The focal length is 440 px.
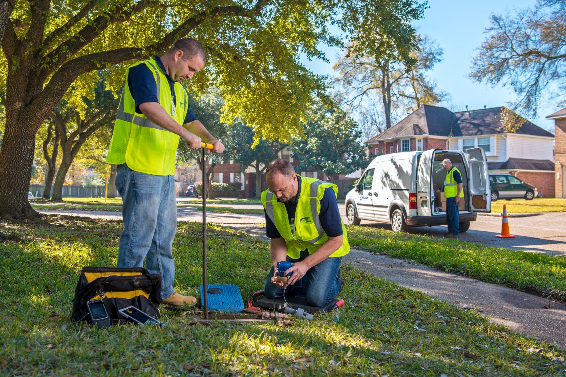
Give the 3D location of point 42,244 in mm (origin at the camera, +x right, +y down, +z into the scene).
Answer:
(-3580, 837, 6580)

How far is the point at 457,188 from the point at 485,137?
1146 inches

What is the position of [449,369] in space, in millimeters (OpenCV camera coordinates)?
(1163, 1259, 3075)

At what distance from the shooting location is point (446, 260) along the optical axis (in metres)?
7.32

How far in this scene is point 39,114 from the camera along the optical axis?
989 cm

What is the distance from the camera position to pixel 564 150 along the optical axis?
103 feet

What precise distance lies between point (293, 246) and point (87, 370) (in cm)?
249

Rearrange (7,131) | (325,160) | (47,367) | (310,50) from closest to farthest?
1. (47,367)
2. (7,131)
3. (310,50)
4. (325,160)

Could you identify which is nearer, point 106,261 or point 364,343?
point 364,343

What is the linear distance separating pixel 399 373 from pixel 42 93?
9803 mm

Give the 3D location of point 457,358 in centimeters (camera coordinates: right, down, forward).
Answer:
(131, 127, 331)

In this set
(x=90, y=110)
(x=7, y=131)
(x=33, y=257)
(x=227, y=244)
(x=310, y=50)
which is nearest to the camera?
(x=33, y=257)

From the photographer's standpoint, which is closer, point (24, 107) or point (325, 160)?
point (24, 107)

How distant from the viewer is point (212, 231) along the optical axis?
1004 cm

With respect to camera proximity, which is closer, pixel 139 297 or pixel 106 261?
pixel 139 297

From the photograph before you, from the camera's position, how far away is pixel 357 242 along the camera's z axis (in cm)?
940

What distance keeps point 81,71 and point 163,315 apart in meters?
8.08

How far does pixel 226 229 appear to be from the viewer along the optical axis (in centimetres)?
1095

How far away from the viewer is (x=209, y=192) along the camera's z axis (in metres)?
43.2

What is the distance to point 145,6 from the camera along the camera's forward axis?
1081 centimetres

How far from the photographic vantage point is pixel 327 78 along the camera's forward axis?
14345 mm

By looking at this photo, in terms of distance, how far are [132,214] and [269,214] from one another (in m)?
1.37

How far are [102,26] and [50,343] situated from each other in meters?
8.84
